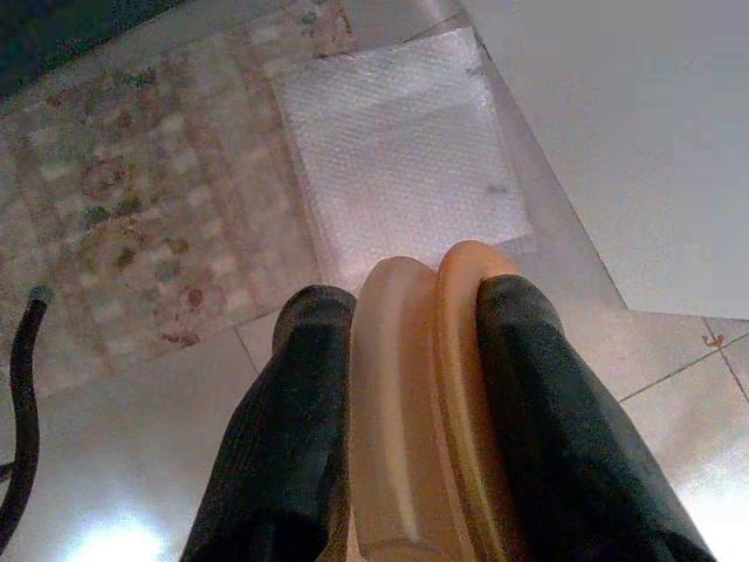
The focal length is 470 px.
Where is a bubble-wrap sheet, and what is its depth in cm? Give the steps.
Location: (398, 153)
Edges: (305, 186), (500, 127)
Span in the image = √((500 − 305)² + (186 − 127)²) = 204 px
Physical span ≈ 28.0 cm
Distance = focal length × physical span / span in the image = 470 × 28.0 / 204 = 64.5 cm
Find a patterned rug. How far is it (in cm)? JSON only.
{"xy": [141, 212], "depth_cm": 65.7}
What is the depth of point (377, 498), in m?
0.06
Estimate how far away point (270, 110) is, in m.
0.66
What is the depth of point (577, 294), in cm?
65.7
